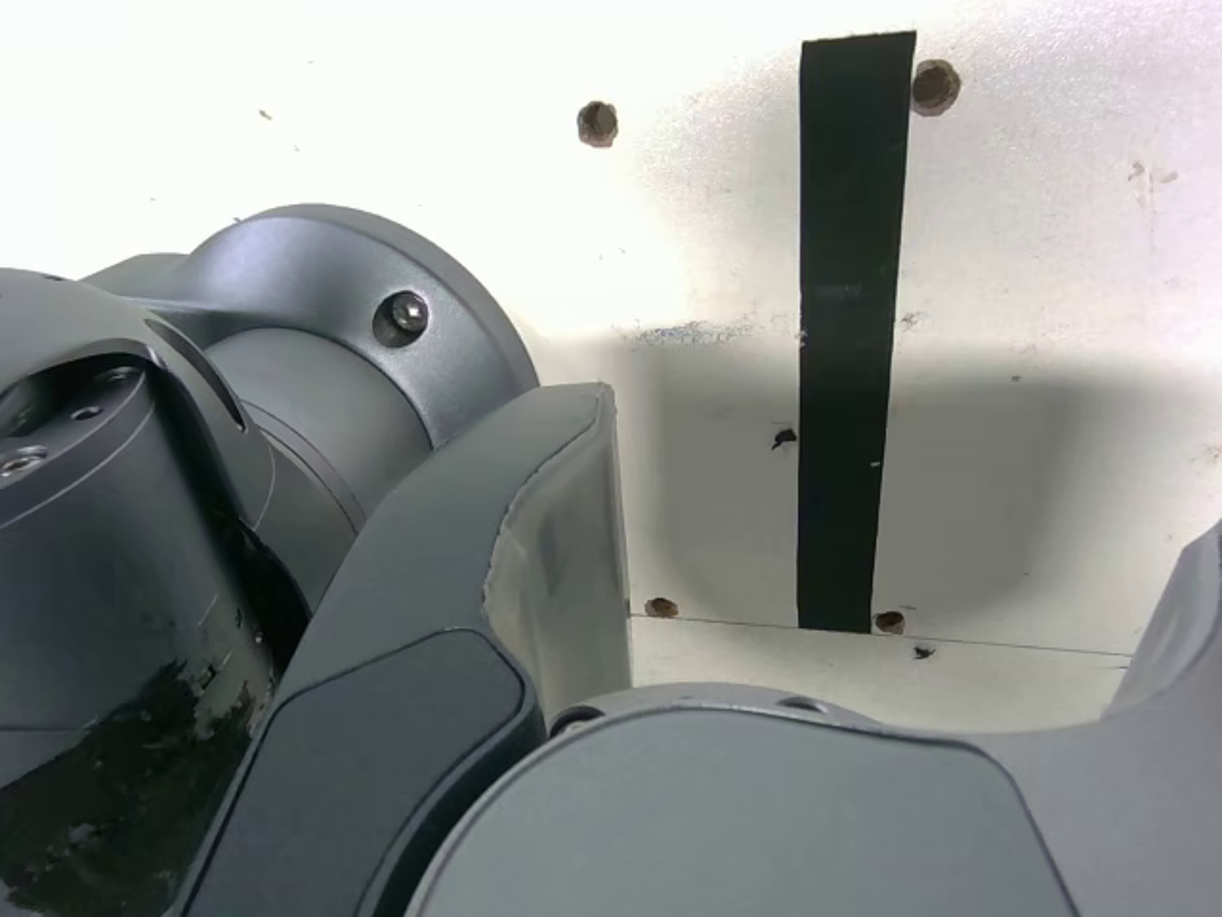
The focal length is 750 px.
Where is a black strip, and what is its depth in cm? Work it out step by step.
Pixel: (846, 325)
Opposite edges: (800, 325), (893, 332)
Span in pixels = √((893 - 800)² + (332 - 325)²) = 93 px
Real span ≈ 2.0 cm
Distance = focal length · real span / span in pixels = 750 · 2.0 / 93 = 16.1 cm
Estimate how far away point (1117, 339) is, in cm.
15.3
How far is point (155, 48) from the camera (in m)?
0.166
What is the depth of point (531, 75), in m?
0.151
